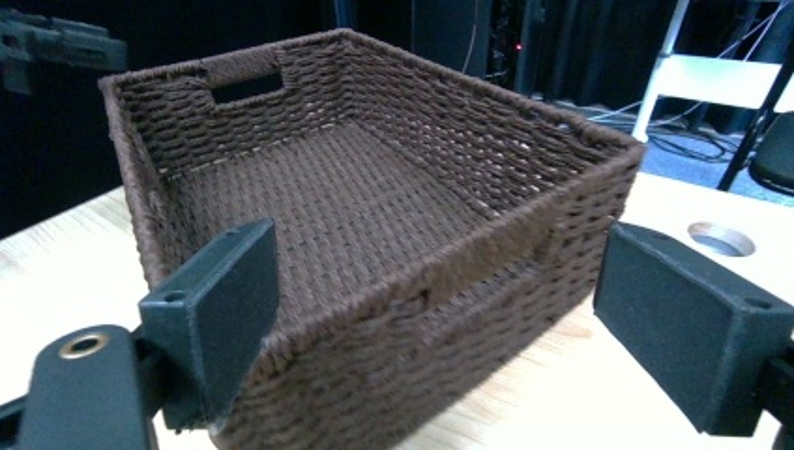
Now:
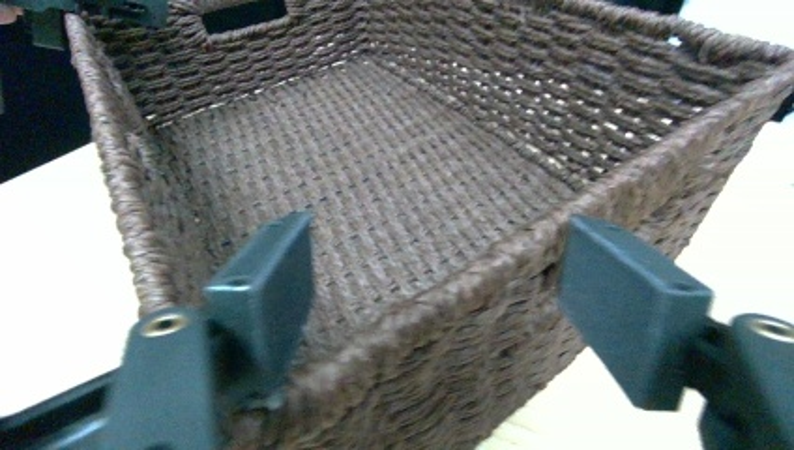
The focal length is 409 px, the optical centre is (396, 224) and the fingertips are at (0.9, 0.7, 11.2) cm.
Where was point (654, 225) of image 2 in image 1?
[536, 268]
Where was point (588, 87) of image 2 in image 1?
[516, 157]
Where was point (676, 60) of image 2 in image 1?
[570, 142]
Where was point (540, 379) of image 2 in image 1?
[454, 388]
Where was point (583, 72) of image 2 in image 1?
[511, 145]
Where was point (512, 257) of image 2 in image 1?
[387, 284]
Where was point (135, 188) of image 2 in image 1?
[154, 235]
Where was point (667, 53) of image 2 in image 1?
[564, 136]
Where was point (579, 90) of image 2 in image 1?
[510, 159]
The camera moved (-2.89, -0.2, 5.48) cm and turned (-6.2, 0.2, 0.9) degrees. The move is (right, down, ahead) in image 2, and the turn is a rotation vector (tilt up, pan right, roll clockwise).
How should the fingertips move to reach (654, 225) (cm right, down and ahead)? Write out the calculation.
Match in image 1: (536, 268)
Lens distortion: small
Corrected for the turn = (536, 268) rotated by (6.2, -0.2, -0.9) degrees = (534, 221)
Shift in x = 534 - 654 = -120 px
Pixels from centre = 534 - 396 = 138 px
Depth = (focal length · move right - pixels from centre · move ahead) / shift = (409 · (-2.89) - 138 · 5.48) / (-120) = (-1182.01 - 756.24) / (-120) = -1938.25 / (-120) = 16.2 cm
Right of the camera = (x - centre x) · depth / focal length = (654 - 396) · 16.2 / 409 = 10.2 cm
Down from the camera = (y - centre y) · depth / focal length = (225 - 224) · 16.2 / 409 = 0.0 cm
From the fingertips = (right, down, depth) - fingertips = (10.2, 0.0, 16.2) - (0.9, 0.7, 11.2) = (9.3, -0.7, 5.0) cm
If I closed now, would that point be between the fingertips? no
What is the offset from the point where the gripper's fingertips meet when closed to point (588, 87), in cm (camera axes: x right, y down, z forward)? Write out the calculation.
Match in image 1: (516, 157)
Lens distortion: small
Corrected for the turn = (516, 157) rotated by (6.2, -0.2, -0.9) degrees = (516, 109)
Shift in x = 516 - 588 = -72 px
Pixels from centre = 516 - 396 = 120 px
Depth = (focal length · move right - pixels from centre · move ahead) / shift = (409 · (-2.89) - 120 · 5.48) / (-72) = (-1182.01 - 657.6) / (-72) = -1839.61 / (-72) = 25.6 cm
Right of the camera ≈ 12.2 cm
Down from the camera ≈ -8.7 cm
From the fingertips = (right, down, depth) - fingertips = (12.2, -8.7, 25.6) - (0.9, 0.7, 11.2) = (11.3, -9.4, 14.4) cm
If I closed now, would that point be between the fingertips? no
